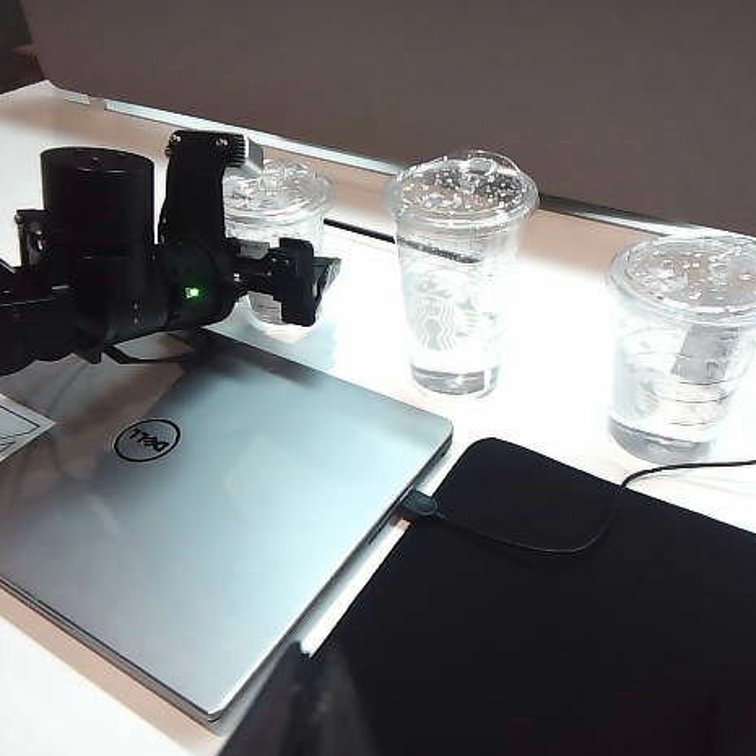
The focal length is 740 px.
Looking down the gripper's axis, the fingertips are behind the closed laptop seen at (x=168, y=521) by 25 centimetres.
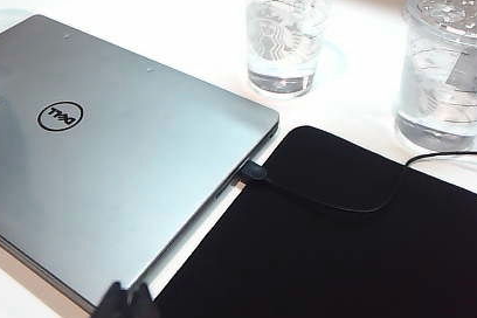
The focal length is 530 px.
Looking down the gripper's axis, the fingertips are behind the laptop seen at (x=83, y=160) by 28 centimetres.
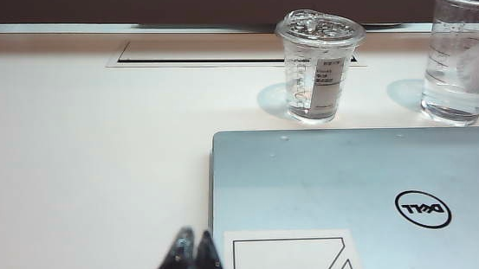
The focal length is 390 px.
Looking down the gripper's axis, the fingertips are behind the thin silver-grey laptop seen at (x=366, y=207) by 16 centimetres.
